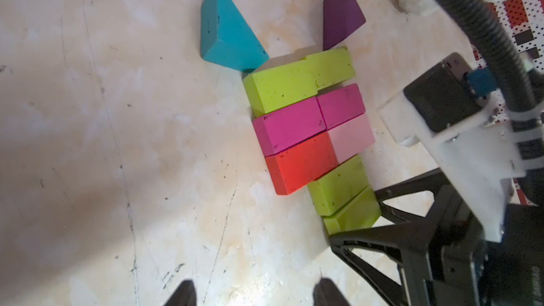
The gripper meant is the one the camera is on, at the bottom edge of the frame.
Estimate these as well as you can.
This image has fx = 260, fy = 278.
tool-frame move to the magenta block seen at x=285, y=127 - 2.4cm to the right, then 1.0cm up, then 12.3cm forward
